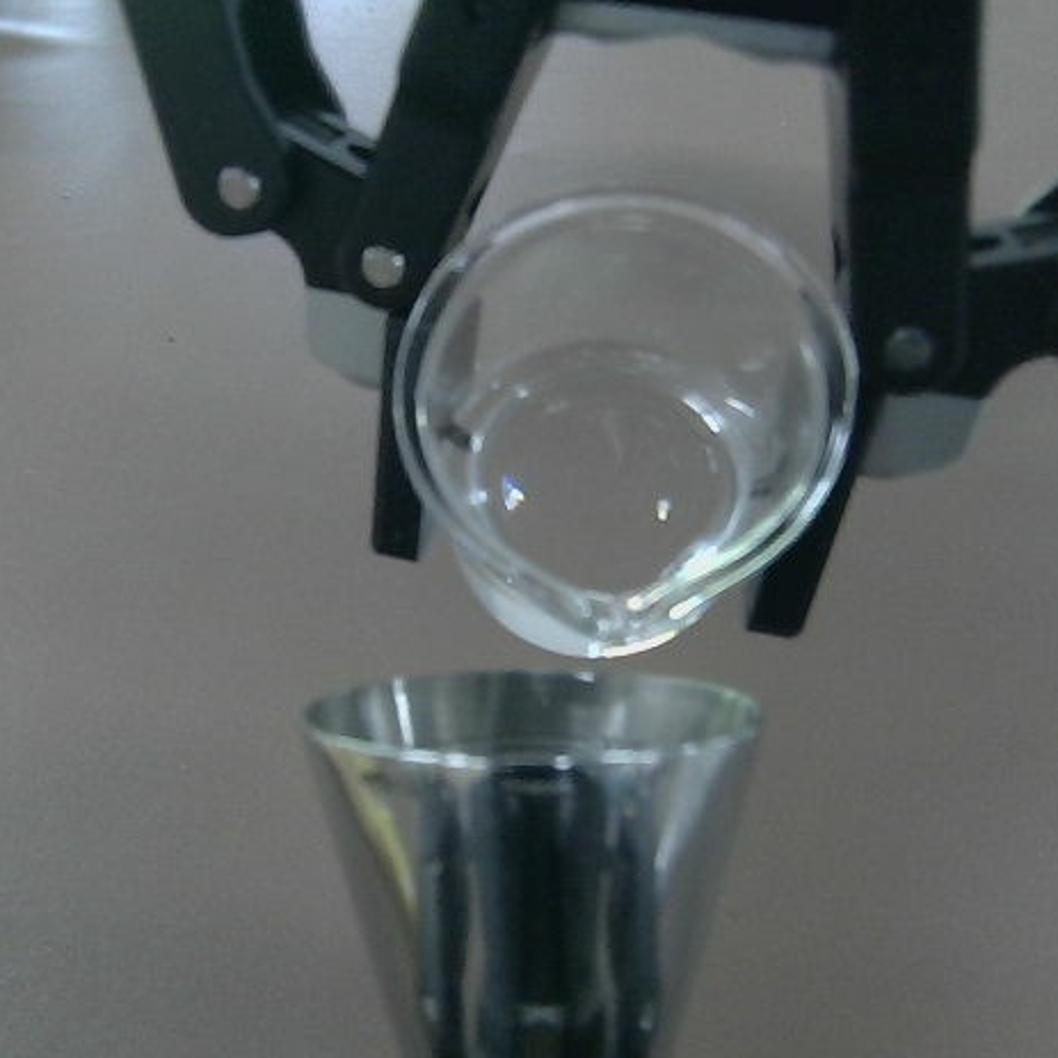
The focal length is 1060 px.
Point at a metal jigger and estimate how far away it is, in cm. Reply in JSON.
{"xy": [535, 823], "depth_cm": 9.0}
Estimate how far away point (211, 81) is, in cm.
12.4
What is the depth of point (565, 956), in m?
0.09
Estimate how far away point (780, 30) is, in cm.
10.9
